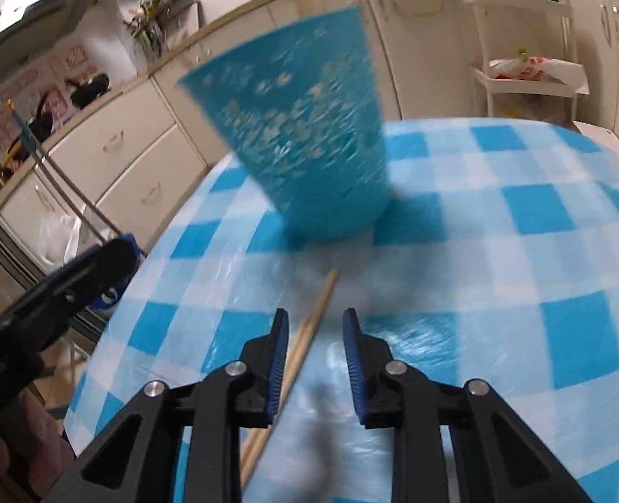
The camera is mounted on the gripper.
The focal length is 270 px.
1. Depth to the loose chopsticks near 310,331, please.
Roughly 169 millimetres.
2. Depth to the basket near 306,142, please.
Roughly 145 millimetres.
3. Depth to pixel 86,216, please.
Roughly 695 millimetres.
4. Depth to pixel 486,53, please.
Roughly 483 millimetres.
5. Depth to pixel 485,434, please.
Roughly 47 millimetres.
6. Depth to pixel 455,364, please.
Roughly 123 millimetres.
